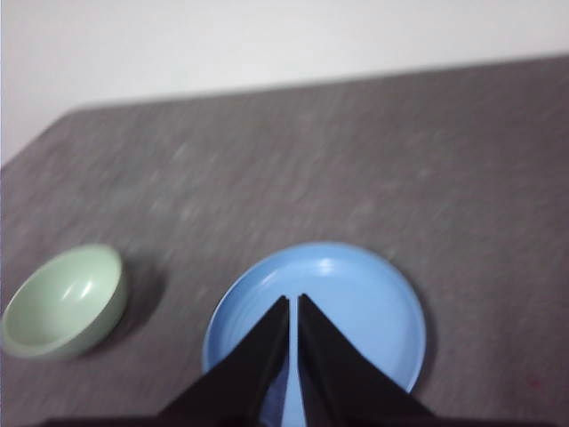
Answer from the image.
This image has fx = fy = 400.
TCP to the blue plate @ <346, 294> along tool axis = 0.24 m.
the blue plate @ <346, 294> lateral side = Right.
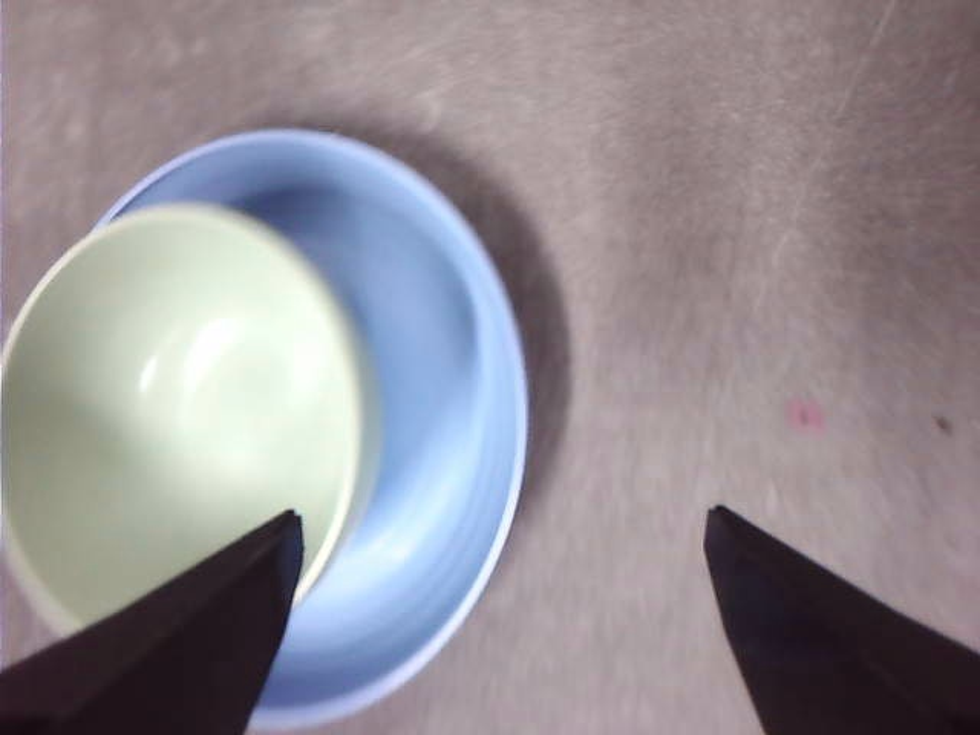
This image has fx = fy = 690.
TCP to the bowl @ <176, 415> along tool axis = 0.15 m.
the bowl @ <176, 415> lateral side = Left.
